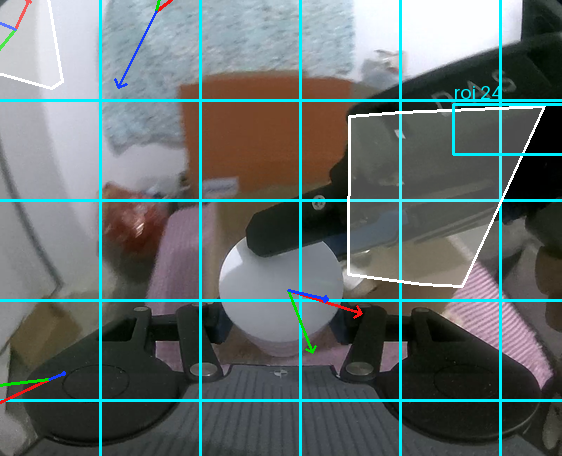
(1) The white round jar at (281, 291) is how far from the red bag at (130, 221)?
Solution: Measured point to point, the red bag at (130, 221) and the white round jar at (281, 291) are 942mm apart.
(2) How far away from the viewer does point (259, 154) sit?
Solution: Point (259, 154) has a depth from the camera of 635mm.
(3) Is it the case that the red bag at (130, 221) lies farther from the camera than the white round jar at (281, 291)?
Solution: yep
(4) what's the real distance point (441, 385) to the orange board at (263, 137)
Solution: The 3D distance between point (441, 385) and the orange board at (263, 137) comes to 622mm.
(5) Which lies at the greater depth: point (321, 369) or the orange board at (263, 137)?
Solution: Comparing point (321, 369) with the orange board at (263, 137), the object at greater depth is the orange board at (263, 137).
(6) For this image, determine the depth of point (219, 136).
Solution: Point (219, 136) sits 588mm from the camera.
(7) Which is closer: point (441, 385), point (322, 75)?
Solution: Between point (322, 75) and point (441, 385), the nearer to the camera turns out to be point (441, 385).
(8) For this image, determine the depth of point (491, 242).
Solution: Looking through the camera, point (491, 242) is about 1137mm away.
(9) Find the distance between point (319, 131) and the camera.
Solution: From the lens, point (319, 131) is about 617mm away.
